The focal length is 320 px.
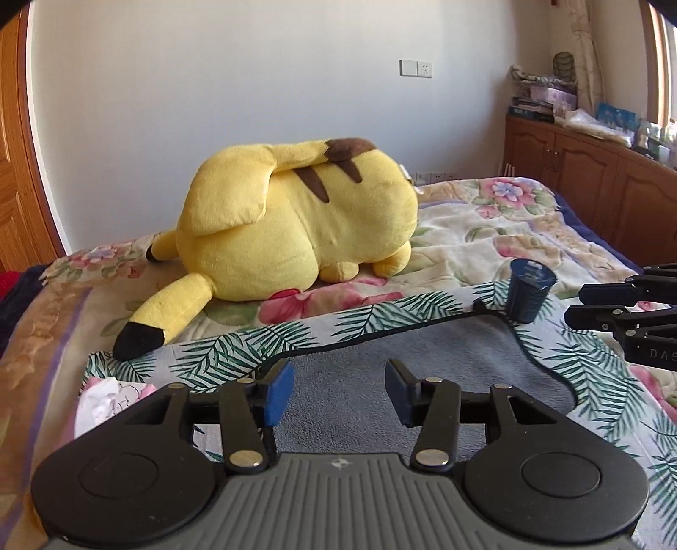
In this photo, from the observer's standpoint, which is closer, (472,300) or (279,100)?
(472,300)

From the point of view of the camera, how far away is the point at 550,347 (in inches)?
13.05

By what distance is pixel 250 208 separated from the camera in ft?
1.271

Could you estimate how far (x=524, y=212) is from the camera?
2.343 feet

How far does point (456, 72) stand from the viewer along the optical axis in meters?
1.241

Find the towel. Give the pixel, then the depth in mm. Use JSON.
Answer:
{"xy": [423, 360], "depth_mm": 324}

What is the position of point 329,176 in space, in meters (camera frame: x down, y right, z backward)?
(-0.175, -0.019, -0.450)

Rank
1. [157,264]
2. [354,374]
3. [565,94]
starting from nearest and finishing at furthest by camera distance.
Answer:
[354,374] → [157,264] → [565,94]

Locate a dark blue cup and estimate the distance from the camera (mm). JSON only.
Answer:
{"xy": [531, 292], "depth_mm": 341}

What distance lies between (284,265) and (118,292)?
344mm

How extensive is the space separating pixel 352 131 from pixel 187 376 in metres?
1.347

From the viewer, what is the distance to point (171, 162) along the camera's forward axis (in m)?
1.197

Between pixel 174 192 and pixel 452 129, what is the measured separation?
1.422m

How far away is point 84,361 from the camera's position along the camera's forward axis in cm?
33.7

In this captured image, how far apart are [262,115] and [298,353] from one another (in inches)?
48.80

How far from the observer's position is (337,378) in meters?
0.310

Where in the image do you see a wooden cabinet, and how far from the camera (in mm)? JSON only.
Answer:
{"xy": [593, 182], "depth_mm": 997}

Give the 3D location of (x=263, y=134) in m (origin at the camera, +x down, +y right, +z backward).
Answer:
(-0.710, -0.349, -1.251)

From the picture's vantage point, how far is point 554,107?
1.103 metres

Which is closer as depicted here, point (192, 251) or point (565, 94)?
point (192, 251)

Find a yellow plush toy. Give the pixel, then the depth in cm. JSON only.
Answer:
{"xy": [296, 220], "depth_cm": 44.2}
